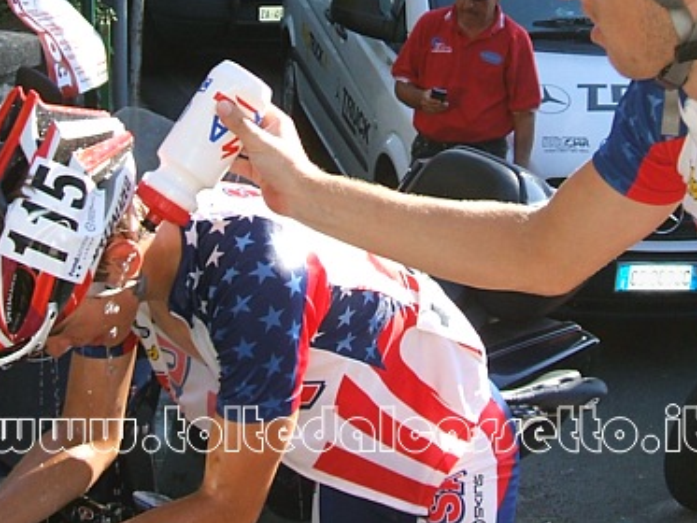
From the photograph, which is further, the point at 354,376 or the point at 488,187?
the point at 488,187

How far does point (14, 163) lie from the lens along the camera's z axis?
7.57 ft

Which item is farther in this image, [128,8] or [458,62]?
[128,8]

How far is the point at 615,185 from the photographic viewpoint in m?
2.27

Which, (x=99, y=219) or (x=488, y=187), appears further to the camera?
(x=488, y=187)

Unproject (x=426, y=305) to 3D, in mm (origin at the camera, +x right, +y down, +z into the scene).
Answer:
(165, 92, 2817)

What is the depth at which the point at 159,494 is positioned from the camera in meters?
3.05

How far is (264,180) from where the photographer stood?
7.36 feet

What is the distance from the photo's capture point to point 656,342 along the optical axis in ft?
22.2

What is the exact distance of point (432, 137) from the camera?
652 centimetres

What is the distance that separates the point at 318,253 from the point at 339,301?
10 centimetres

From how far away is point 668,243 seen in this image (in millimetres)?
6098

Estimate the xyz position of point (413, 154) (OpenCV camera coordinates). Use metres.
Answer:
(0.32, -0.53, 6.58)

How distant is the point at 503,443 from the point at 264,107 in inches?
39.8

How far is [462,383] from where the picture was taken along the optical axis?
2.79 metres

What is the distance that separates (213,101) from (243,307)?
0.38 metres

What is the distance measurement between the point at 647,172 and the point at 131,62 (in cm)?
608

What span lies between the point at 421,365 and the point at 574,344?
69 cm

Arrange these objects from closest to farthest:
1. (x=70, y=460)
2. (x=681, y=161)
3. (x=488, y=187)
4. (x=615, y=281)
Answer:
1. (x=681, y=161)
2. (x=70, y=460)
3. (x=488, y=187)
4. (x=615, y=281)

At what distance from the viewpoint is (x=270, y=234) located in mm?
2441

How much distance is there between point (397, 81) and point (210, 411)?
4205mm

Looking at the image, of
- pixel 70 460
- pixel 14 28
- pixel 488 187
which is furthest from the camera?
pixel 14 28

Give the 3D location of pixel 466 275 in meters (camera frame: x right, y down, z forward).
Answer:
(0.21, 0.02, 2.38)
